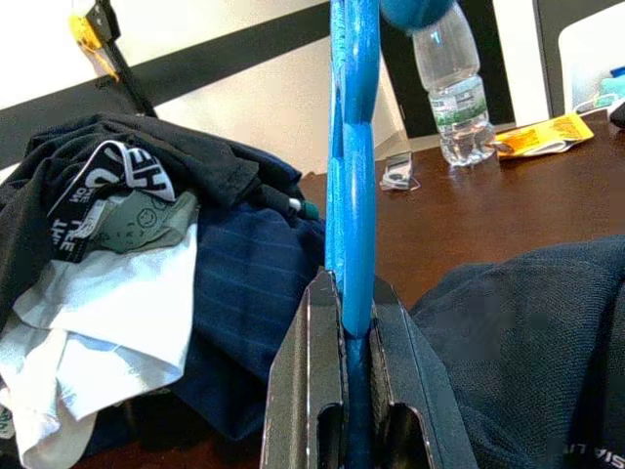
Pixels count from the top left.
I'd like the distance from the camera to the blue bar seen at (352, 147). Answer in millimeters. 71
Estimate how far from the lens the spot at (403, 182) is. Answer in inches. 24.3
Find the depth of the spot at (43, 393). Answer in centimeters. 21.3
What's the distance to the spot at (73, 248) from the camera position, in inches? 10.6
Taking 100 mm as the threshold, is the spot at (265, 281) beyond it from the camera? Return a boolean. true
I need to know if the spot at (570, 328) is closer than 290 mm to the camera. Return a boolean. true
